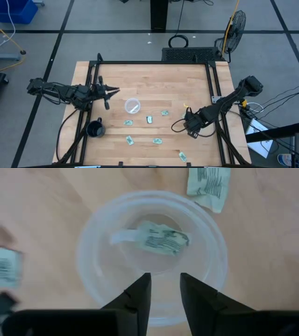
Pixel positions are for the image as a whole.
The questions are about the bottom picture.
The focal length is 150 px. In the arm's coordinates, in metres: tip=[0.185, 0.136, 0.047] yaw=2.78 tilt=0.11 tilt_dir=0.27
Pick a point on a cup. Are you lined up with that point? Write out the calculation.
Cup: at (152, 254)
Going straight down, the gripper lands at: (165, 251)
Error right in the image ≈ -0.014 m
Error up in the image ≈ -0.006 m
Image right, in the arm's axes = (cos(yaw), sin(yaw)) = (cos(2.78), sin(2.78)) = (-0.935, 0.354)
Image up, in the arm's axes = (-sin(yaw), cos(yaw)) = (-0.354, -0.935)
Move = error right × image right + error up × image up = -0.014 × (-0.935, 0.354) + (-0.006) × (-0.354, -0.935) = (0.015, 0.001) m
Target = tip + move = (0.185, 0.136) + (0.015, 0.001) = (0.200, 0.137) m
Length of the move = √(0.015² + 0.001²) = 0.015 m
Lined up (within 0.02 m)? 0.015 < 0.02, so yes
